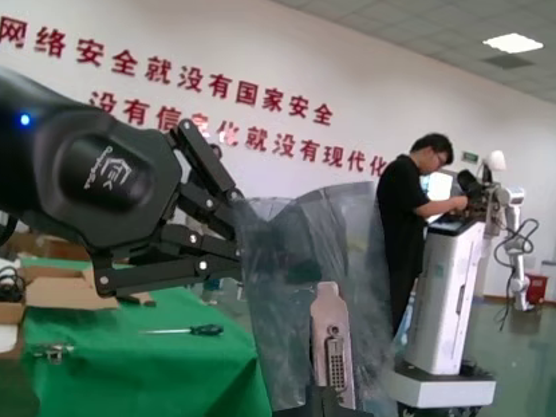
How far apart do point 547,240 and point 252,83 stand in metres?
5.395

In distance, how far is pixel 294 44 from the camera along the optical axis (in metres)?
6.816

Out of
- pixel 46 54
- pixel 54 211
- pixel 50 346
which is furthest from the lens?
pixel 46 54

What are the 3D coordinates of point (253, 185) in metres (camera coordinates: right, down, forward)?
(-0.302, -0.287, 6.669)

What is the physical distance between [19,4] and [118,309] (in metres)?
5.288

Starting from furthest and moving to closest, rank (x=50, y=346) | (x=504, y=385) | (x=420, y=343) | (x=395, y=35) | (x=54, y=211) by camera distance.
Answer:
1. (x=395, y=35)
2. (x=504, y=385)
3. (x=420, y=343)
4. (x=50, y=346)
5. (x=54, y=211)

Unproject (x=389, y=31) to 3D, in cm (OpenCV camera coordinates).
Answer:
(147.1, -233.8, 689.0)

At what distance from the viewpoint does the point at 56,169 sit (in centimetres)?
27.2

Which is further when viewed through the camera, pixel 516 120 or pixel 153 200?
pixel 516 120

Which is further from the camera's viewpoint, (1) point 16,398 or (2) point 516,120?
(2) point 516,120

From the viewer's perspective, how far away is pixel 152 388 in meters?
1.290

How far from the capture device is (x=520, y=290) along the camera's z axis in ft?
9.783

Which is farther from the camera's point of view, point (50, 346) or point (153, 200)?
point (50, 346)

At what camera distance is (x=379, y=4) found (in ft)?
20.229

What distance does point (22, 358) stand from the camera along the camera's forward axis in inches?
46.07

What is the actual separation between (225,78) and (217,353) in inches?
217.53

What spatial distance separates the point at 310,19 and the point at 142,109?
2505mm

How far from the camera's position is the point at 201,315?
1.678 meters

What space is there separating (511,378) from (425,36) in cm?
458.2

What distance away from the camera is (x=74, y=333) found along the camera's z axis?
1282 mm

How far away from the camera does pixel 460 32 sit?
6.501 metres

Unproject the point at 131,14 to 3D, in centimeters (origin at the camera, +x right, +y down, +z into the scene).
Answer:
(-168.3, -224.1, 606.9)

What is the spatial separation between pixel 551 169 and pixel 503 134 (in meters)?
1.043
